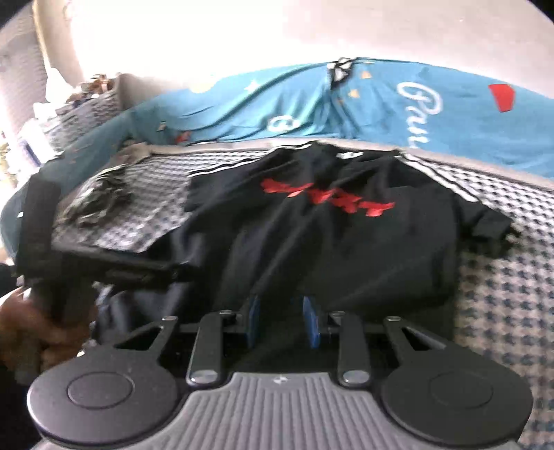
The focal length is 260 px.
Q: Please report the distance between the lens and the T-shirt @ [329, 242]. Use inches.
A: 11.7
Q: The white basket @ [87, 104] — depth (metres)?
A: 0.637
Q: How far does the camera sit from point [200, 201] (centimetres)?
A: 43.8
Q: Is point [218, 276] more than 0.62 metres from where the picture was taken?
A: No
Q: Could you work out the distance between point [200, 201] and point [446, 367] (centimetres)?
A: 43.9
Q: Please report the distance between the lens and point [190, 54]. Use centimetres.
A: 59.6
